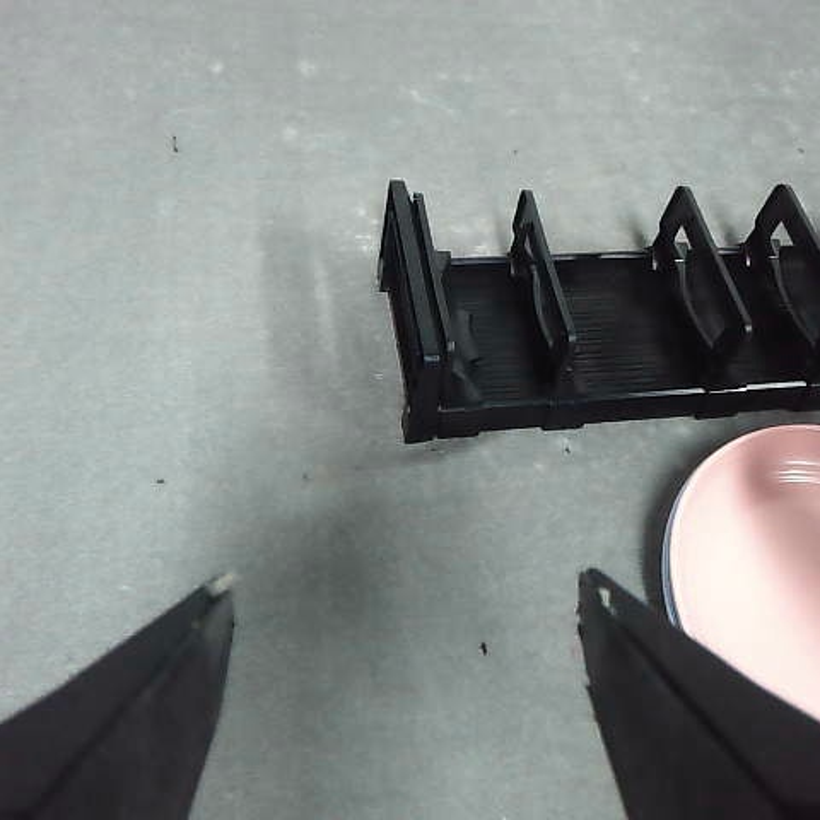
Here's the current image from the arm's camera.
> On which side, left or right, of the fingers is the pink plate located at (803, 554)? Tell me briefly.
I'm going with right.
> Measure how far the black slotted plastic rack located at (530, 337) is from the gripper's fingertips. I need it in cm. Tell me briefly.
Roughly 34.7 cm.
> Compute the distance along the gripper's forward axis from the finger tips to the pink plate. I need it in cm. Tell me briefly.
25.0 cm.
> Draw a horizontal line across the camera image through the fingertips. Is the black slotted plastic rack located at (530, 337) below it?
No.
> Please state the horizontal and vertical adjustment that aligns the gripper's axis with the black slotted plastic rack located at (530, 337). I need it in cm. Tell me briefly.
Move 7.0 cm right and 4.8 cm down.
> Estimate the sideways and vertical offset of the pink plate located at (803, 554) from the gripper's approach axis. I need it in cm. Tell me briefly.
Go 20.4 cm right and 14.1 cm down.
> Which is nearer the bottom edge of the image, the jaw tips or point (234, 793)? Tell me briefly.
Point (234, 793) is nearer the bottom of the image than the jaw tips.
